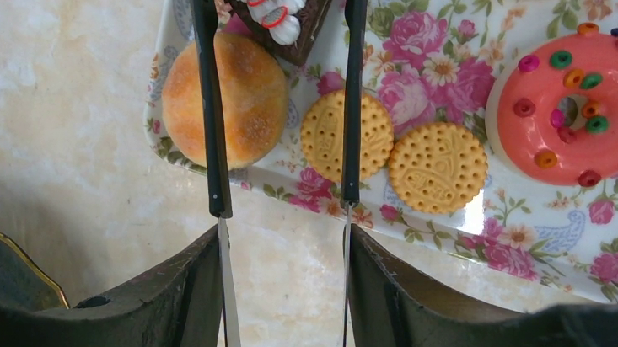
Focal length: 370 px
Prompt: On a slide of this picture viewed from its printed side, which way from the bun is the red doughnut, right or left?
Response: right

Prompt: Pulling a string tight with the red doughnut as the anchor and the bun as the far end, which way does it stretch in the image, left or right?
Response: left

